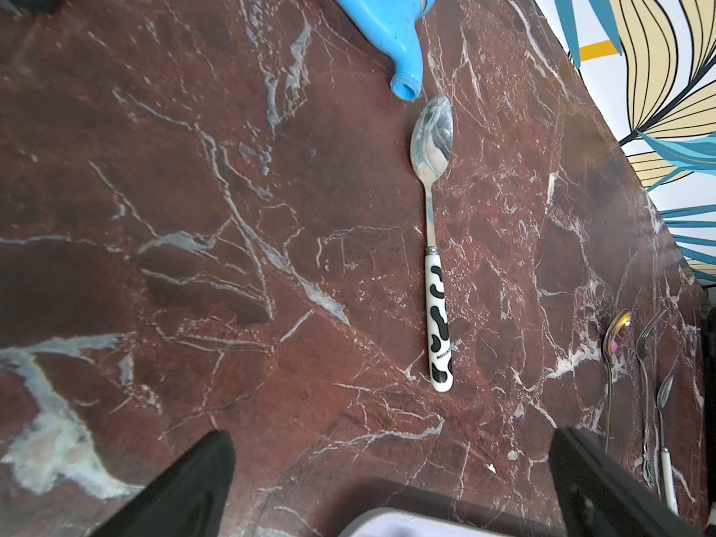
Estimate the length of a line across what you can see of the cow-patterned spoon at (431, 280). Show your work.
Actual size: about 17.2 cm
Edges: (431, 99), (432, 382)
Size in pixels = sqrt((432 - 431)^2 + (382 - 99)^2) = 283 px
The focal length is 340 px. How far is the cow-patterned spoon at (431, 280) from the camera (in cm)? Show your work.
Distance = focal length * actual size / size in pixels = 340 * 17.2 / 283 = 20.7 cm
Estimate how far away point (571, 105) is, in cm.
38.0
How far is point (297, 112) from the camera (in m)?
0.184
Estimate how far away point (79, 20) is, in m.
0.133
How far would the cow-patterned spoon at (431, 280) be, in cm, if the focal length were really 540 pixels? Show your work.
Distance = focal length * actual size / size in pixels = 540 * 17.2 / 283 = 32.8 cm
